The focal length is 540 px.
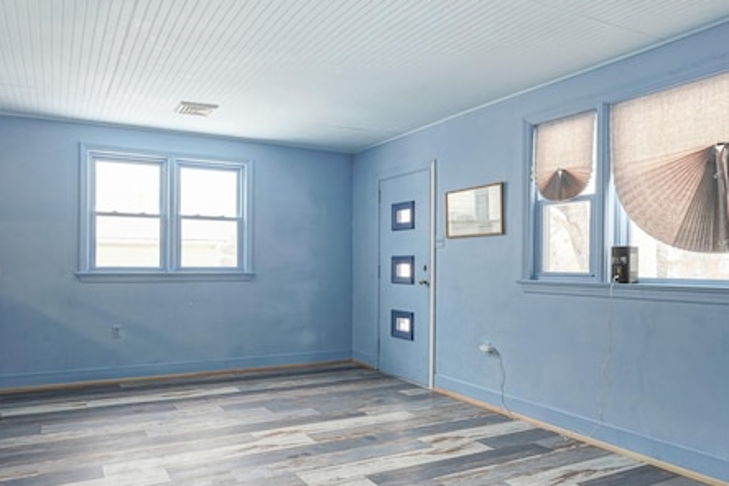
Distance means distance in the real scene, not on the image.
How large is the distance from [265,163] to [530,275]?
10.4 feet

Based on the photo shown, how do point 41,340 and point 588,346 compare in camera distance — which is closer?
point 588,346

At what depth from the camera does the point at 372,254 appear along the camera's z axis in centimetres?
623

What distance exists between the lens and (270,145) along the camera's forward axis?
6085 millimetres

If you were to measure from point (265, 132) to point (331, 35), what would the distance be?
2470mm

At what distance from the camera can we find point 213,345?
18.5 ft

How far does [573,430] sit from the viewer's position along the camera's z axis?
3905 millimetres

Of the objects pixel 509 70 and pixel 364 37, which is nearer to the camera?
pixel 364 37

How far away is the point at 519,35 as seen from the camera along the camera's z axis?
3349 mm

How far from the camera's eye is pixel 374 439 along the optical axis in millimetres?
3700

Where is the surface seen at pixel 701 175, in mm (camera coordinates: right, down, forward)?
(1932, -384, 3328)

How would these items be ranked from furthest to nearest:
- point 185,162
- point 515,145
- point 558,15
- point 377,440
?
point 185,162 → point 515,145 → point 377,440 → point 558,15

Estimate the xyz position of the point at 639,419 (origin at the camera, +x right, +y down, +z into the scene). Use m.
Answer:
(1.71, 1.11, 3.52)

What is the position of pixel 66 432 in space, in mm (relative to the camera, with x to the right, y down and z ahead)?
(-2106, 1338, 3598)

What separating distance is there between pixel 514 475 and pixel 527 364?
1.25m

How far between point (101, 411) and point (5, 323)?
4.60ft

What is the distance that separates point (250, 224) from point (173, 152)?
112 cm

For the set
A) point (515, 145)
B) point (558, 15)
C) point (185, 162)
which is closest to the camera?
point (558, 15)

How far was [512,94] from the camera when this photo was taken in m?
4.48

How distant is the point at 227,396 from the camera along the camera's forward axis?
15.6 ft

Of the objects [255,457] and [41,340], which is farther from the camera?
[41,340]

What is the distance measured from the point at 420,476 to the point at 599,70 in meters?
2.92

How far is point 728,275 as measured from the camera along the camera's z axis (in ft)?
10.6
